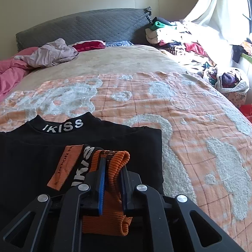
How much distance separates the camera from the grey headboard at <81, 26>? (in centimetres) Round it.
143 centimetres

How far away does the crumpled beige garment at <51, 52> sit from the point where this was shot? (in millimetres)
829 millimetres

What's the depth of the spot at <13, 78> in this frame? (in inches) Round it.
24 inches

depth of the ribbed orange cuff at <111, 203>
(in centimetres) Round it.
9 centimetres

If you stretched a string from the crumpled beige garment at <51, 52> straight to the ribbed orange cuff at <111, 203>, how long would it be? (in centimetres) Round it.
115 centimetres

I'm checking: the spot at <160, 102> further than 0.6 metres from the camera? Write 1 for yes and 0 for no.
0

